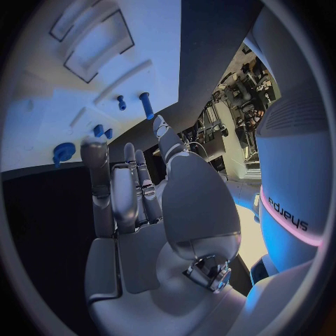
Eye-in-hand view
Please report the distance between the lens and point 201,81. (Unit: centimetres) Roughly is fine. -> Somewhere near 21 cm.
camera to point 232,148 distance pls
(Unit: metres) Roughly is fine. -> About 2.93 m.
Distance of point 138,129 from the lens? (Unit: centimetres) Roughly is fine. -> Roughly 33 cm.
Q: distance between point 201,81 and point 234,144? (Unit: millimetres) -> About 3653 mm.
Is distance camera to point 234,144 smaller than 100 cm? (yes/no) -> no
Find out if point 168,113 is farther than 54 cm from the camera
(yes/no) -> no
